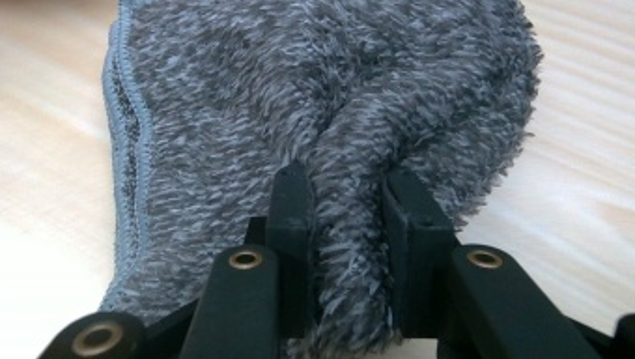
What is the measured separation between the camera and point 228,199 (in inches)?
3.85

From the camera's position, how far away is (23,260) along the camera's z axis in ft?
0.47

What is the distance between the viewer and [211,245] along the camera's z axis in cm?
9.6

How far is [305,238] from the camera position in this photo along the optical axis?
72 mm

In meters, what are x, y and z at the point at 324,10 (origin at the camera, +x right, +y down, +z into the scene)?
(0.002, -0.049, 0.116)

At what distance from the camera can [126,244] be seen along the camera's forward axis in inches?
4.12

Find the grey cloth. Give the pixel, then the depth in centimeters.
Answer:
[314, 92], 9.9 centimeters

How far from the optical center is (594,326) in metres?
0.14

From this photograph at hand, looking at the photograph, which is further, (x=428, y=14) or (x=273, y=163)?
(x=428, y=14)

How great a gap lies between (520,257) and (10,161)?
0.20 m

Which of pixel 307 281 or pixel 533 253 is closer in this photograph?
pixel 307 281

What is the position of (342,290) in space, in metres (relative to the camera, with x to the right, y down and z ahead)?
(0.005, 0.022, 0.080)

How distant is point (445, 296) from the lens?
0.235 ft

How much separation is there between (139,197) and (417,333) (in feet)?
0.24

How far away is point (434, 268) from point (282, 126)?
0.156 ft

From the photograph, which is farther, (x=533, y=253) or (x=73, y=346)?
(x=533, y=253)

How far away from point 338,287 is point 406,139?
0.04 m

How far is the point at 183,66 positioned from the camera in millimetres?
120
